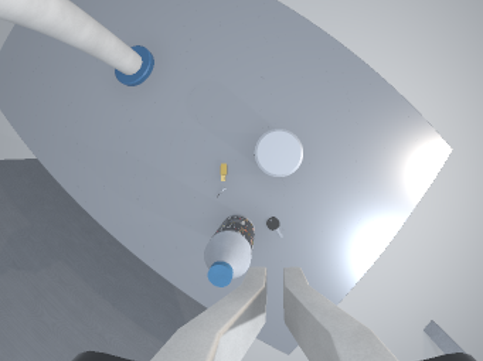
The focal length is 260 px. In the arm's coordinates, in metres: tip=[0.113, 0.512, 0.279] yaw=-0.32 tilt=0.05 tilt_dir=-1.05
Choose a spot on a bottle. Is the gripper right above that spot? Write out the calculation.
Bottle: at (230, 249)
Spot straight below the gripper: (268, 198)
Gap right in the image ≈ -0.053 m
Gap up in the image ≈ -0.045 m
Image right, in the arm's axes = (cos(yaw), sin(yaw)) = (cos(-0.32), sin(-0.32)) = (0.949, -0.315)
Image up, in the arm's axes = (-sin(yaw), cos(yaw)) = (0.315, 0.949)
Move = gap right × image right + gap up × image up = -0.053 × (0.949, -0.315) + (-0.045) × (0.315, 0.949) = (-0.064, -0.026) m
New position = tip + move = (0.113, 0.512) + (-0.064, -0.026) = (0.049, 0.486) m
Distance to move = √((-0.064)² + (-0.026)²) = 0.069 m
Lined up (within 0.02 m)? 0.069 ≥ 0.02, so no
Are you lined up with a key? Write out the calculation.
Key: at (274, 225)
Spot straight below the gripper: (268, 198)
Gap right in the image ≈ 0.011 m
Gap up in the image ≈ -0.053 m
Image right, in the arm's axes = (cos(yaw), sin(yaw)) = (cos(-0.32), sin(-0.32)) = (0.949, -0.315)
Image up, in the arm's axes = (-sin(yaw), cos(yaw)) = (0.315, 0.949)
Move = gap right × image right + gap up × image up = 0.011 × (0.949, -0.315) + (-0.053) × (0.315, 0.949) = (-0.006, -0.054) m
New position = tip + move = (0.113, 0.512) + (-0.006, -0.054) = (0.107, 0.458) m
Distance to move = √((-0.006)² + (-0.054)²) = 0.054 m
Lined up (within 0.02 m)? 0.054 ≥ 0.02, so no
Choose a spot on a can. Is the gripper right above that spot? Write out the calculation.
Can: at (278, 153)
Spot straight below the gripper: (268, 198)
Gap right in the image ≈ 0.014 m
Gap up in the image ≈ 0.083 m
Image right, in the arm's axes = (cos(yaw), sin(yaw)) = (cos(-0.32), sin(-0.32)) = (0.949, -0.315)
Image up, in the arm's axes = (-sin(yaw), cos(yaw)) = (0.315, 0.949)
Move = gap right × image right + gap up × image up = 0.014 × (0.949, -0.315) + 0.083 × (0.315, 0.949) = (0.039, 0.074) m
New position = tip + move = (0.113, 0.512) + (0.039, 0.074) = (0.152, 0.586) m
Distance to move = √(0.039² + 0.074²) = 0.084 m
Lined up (within 0.02 m)? 0.084 ≥ 0.02, so no
